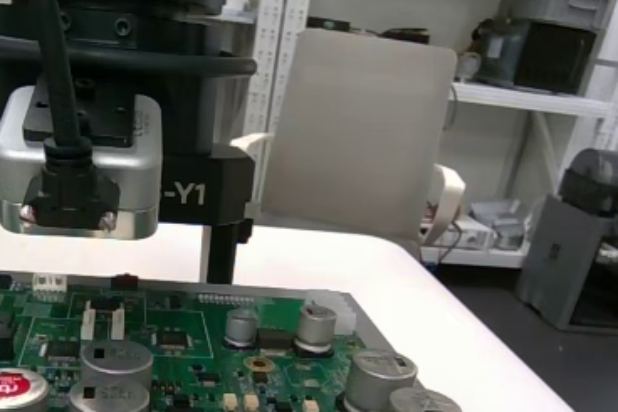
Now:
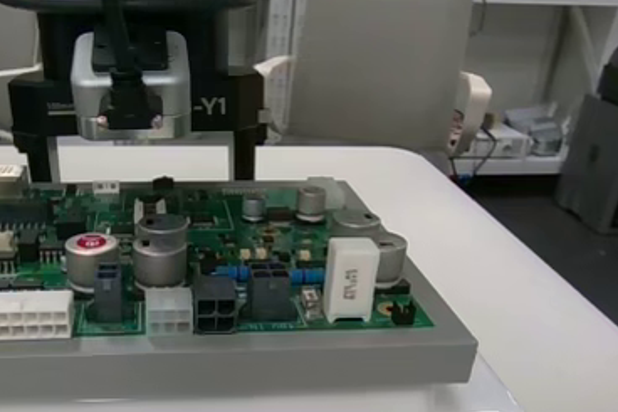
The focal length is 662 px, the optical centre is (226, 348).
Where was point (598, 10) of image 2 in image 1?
[560, 118]
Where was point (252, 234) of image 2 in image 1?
[238, 367]
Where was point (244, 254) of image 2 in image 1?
[228, 402]
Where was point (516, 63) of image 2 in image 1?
[482, 159]
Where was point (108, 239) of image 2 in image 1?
[33, 380]
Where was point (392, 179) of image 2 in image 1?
[372, 270]
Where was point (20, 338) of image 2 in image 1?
out of view
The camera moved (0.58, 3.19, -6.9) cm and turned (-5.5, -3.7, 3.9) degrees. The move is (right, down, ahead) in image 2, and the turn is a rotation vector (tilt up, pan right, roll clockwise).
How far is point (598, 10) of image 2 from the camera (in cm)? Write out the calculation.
Same point in image 1: (560, 118)
Lens distortion: too large to triangulate
Estimated depth: about 267.6 cm
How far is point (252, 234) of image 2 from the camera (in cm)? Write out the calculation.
Same point in image 1: (238, 367)
Lens distortion: small
Corrected for the turn = (238, 367) rotated by (5.5, 3.7, -3.9) degrees = (280, 301)
Shift in y = 301 - 234 = 67 px
Pixels from centre = 301 - 348 = -47 px
Depth = (focal length * move down - pixels from centre * move ahead) / shift = (662 * 3.19 - (-47) * (-6.9)) / 67 = (2111.78 - 324.3) / 67 = 1787.48 / 67 = 26.7 cm
